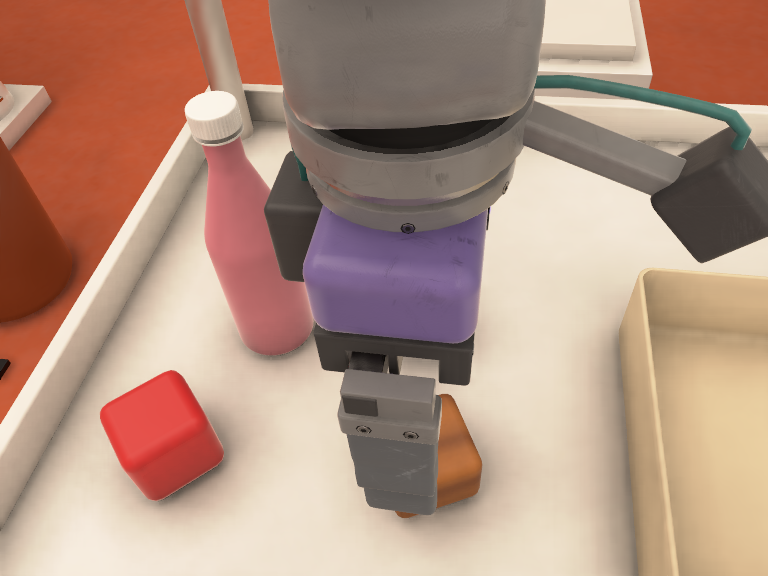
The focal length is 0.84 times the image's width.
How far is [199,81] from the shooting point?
2.167 m

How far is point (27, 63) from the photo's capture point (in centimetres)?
231.5

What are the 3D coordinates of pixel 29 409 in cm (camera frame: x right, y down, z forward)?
(-20.9, 7.2, 38.2)

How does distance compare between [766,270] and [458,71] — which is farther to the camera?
[766,270]

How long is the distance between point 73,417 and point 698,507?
1.235 feet

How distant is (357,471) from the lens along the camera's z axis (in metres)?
0.233

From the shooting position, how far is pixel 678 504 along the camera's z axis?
35.1cm

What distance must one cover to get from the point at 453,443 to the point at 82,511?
0.218 m

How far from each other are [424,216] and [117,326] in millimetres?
354

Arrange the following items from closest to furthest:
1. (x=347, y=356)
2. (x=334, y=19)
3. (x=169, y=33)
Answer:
(x=334, y=19) < (x=347, y=356) < (x=169, y=33)

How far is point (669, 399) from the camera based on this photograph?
39.4 centimetres

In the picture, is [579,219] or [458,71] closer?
[458,71]

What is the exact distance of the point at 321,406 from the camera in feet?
1.342

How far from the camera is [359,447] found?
21.7 cm

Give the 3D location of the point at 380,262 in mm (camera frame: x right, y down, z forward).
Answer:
(-1, -7, 174)

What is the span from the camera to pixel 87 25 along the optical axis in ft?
8.137

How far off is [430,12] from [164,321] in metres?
0.374

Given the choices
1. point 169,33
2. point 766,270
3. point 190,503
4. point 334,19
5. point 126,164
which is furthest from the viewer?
point 169,33

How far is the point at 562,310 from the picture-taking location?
0.448 metres

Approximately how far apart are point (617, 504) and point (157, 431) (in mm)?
255

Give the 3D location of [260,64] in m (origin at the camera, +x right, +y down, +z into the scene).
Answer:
(-0.423, -0.766, 2.216)

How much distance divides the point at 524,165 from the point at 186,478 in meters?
0.365

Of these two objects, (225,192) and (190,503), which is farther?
(190,503)
